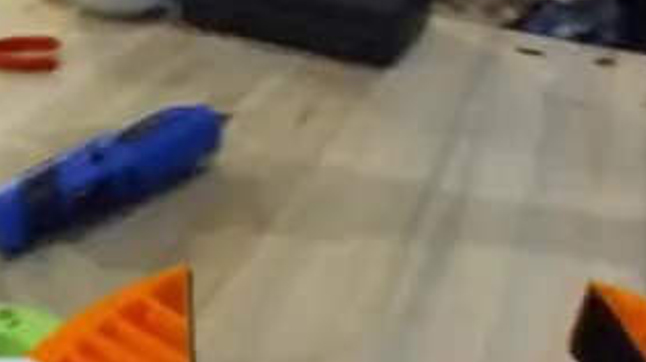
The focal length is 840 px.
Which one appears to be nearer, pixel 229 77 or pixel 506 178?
pixel 506 178

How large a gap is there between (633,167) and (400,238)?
0.24m

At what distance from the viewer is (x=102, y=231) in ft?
1.69

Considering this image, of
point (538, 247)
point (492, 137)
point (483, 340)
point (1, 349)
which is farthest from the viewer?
point (492, 137)

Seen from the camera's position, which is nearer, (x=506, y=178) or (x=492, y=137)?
(x=506, y=178)

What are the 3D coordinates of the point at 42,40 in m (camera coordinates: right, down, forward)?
(-0.259, -0.131, 0.764)

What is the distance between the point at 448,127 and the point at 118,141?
30.1cm

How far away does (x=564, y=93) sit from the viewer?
0.82 metres

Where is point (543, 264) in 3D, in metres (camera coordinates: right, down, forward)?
(0.137, 0.054, 0.556)

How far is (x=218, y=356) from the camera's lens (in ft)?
1.41

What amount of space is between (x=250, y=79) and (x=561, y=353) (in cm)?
39.6

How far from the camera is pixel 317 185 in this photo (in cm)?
60.7

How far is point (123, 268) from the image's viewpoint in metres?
0.48

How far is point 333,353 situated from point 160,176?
186mm

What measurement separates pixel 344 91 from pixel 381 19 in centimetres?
8.1

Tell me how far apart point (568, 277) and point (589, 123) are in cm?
25.4

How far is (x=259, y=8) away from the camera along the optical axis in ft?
2.75

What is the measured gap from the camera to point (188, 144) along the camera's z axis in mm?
569

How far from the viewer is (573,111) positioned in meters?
0.79

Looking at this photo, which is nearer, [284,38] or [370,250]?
[370,250]

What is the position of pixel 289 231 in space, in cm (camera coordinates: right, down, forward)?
(-2.2, 3.3, 54.5)

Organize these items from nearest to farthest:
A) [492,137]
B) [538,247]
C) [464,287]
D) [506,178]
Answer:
[464,287] < [538,247] < [506,178] < [492,137]

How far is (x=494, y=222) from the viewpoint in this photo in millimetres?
595
